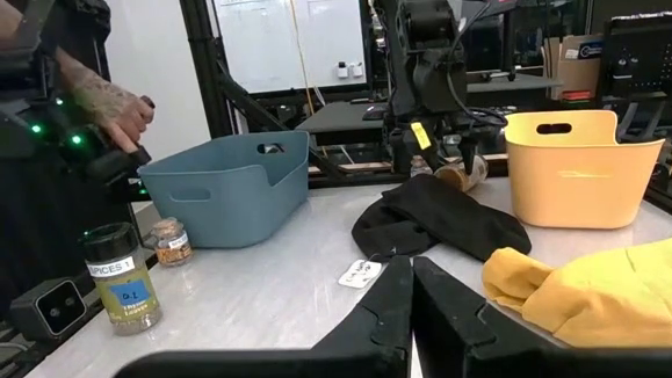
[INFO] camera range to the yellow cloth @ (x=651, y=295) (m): 0.287
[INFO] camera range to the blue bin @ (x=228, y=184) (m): 0.470
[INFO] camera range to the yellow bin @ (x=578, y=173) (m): 0.468
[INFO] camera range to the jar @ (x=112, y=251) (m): 0.344
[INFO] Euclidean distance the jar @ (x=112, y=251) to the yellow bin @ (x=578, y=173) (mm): 515
